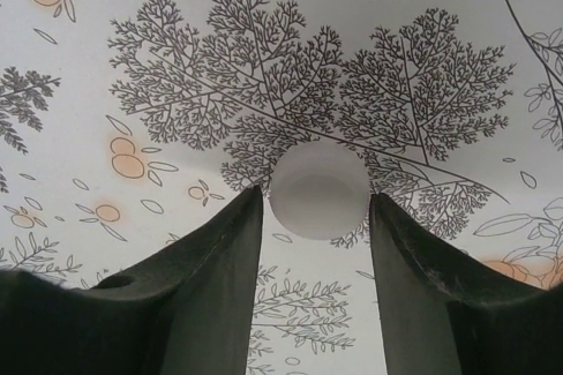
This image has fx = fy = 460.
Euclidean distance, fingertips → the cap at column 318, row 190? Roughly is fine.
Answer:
Roughly 0.01 meters
